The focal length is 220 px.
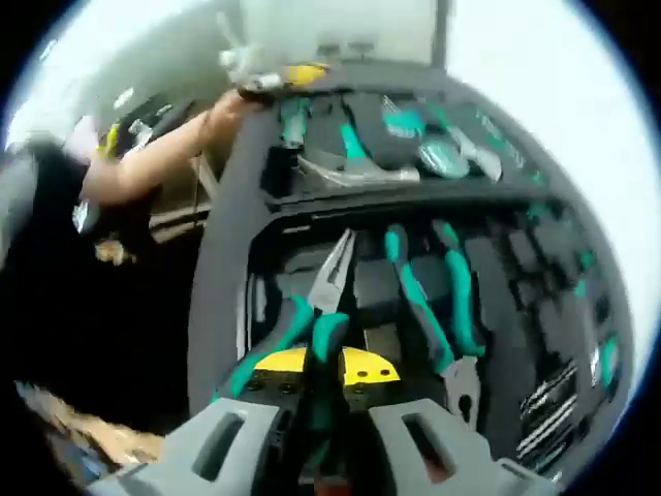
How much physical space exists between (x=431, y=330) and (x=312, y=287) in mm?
79

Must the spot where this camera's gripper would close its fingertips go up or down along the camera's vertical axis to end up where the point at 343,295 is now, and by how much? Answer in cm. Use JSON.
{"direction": "up", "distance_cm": 2.7}

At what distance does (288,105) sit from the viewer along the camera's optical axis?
0.912 feet

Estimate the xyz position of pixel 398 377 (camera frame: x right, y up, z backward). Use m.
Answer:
(0.029, -0.055, -0.077)

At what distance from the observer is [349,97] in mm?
279

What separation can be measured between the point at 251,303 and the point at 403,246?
110 millimetres

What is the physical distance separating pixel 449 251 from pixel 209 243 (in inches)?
8.35

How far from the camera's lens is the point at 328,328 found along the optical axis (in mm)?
114

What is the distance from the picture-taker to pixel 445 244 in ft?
0.470

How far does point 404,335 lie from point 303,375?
0.066m

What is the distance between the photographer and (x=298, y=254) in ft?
0.513

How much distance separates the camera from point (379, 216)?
159mm

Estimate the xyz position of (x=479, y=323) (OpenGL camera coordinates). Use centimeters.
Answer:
(9.9, -5.0, -11.1)

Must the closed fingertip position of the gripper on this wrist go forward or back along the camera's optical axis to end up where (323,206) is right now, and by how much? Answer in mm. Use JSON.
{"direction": "forward", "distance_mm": 32}

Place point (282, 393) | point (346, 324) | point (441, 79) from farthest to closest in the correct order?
point (441, 79), point (346, 324), point (282, 393)

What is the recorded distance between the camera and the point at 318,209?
0.158 meters

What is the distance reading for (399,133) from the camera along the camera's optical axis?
0.704ft

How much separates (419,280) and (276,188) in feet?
0.450

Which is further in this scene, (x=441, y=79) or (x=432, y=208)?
(x=441, y=79)

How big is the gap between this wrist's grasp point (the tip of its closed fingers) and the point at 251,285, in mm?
70

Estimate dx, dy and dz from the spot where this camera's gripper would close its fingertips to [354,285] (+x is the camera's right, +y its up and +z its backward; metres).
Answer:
(0.005, 0.032, -0.005)

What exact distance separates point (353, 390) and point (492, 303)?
11.4 cm

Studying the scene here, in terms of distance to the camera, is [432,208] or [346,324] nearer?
[346,324]

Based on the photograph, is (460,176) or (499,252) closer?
(499,252)

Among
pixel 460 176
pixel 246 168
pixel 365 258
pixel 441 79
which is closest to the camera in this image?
pixel 365 258

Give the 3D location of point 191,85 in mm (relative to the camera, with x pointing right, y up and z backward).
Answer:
(-606, 720, -619)

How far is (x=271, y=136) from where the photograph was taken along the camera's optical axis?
0.231m
